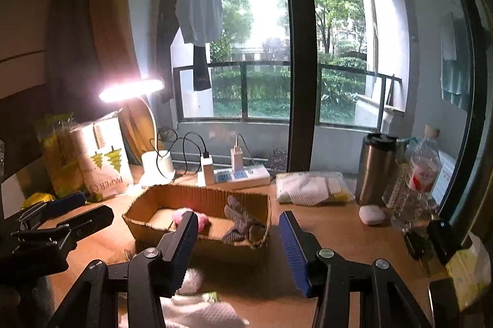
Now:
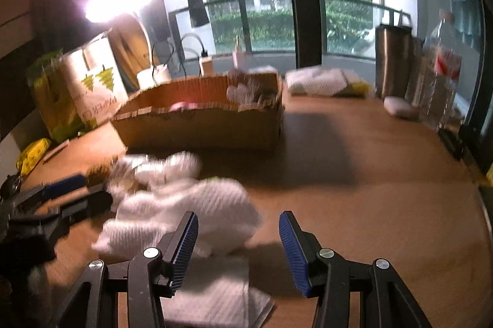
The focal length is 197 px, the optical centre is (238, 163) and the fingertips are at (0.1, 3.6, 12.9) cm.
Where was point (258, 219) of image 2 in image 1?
[244, 325]
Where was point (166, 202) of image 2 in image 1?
[181, 309]
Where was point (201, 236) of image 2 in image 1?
out of view
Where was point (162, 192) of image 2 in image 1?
[178, 302]
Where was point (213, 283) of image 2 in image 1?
out of view
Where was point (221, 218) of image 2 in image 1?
[221, 325]
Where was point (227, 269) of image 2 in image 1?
out of view
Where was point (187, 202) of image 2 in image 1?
[199, 313]
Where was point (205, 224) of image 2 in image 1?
[210, 326]
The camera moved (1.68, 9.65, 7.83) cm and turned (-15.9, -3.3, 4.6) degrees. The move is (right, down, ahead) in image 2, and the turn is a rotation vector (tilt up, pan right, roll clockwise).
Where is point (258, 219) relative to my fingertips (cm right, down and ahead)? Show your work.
Match in image 1: (244, 325)
Lens distortion: too large to triangulate
Depth by eye ~ 14.9 cm
Right of the camera ~ 1.5 cm
Down from the camera ~ 4.4 cm
Offset = (right, down, depth) - fingertips = (1.5, 4.4, 14.9) - (0.1, 3.6, 12.9) = (1.4, 0.8, 2.0) cm
Would closing now pinch that exact spot? no
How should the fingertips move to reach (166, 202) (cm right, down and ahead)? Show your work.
Match in image 1: (181, 309)
Lens distortion: too large to triangulate
Depth by eye ~ 15.6 cm
Right of the camera ~ -6.1 cm
Down from the camera ~ 3.3 cm
Offset = (right, down, depth) - fingertips = (-6.1, 3.3, 15.6) - (0.1, 3.6, 12.9) = (-6.2, -0.3, 2.7) cm
Would closing now pinch that exact spot? no
